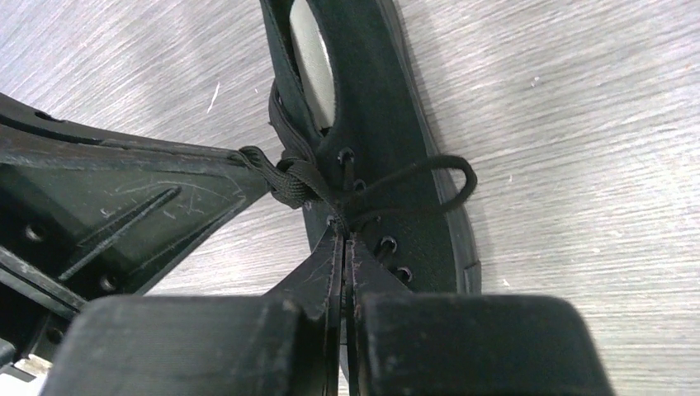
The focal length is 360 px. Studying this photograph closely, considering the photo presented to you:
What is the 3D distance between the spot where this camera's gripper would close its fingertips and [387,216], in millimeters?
25

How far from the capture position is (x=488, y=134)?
184 millimetres

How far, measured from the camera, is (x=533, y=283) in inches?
7.22

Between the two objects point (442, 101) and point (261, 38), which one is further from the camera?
point (261, 38)

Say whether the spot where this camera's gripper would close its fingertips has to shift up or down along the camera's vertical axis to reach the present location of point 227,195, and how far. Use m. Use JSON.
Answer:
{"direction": "up", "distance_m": 0.019}

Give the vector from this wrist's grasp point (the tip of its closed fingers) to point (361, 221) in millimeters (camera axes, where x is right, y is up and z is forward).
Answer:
(7, 8, 1)

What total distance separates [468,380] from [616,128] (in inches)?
6.89

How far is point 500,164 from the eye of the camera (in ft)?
0.60

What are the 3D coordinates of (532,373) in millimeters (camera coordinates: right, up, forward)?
(15, -15, 30)

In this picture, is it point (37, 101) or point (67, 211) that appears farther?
point (37, 101)

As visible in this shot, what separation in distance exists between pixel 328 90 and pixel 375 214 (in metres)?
0.06

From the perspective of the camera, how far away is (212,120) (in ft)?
0.89

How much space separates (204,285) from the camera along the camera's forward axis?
303 millimetres

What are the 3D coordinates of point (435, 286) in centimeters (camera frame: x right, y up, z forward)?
(3.9, -4.1, 16.8)

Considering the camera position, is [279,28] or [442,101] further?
[442,101]

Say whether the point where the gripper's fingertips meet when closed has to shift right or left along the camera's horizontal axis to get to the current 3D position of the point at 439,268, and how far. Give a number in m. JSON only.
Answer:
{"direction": "right", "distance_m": 0.044}

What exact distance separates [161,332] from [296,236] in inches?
8.61

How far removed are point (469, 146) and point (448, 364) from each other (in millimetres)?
172

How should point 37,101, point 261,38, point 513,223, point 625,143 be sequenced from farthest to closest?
1. point 37,101
2. point 261,38
3. point 513,223
4. point 625,143

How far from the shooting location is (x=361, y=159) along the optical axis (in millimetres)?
156

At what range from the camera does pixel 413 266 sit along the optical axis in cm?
16.7

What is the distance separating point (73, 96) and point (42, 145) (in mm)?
316

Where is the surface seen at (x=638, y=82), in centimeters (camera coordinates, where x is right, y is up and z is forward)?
(12.4, 5.0, 15.3)

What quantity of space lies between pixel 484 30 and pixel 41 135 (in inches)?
7.59

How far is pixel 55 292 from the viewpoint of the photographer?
12.0cm

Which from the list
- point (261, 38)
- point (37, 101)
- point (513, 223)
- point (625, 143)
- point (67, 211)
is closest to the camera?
point (67, 211)

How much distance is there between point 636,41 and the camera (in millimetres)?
151
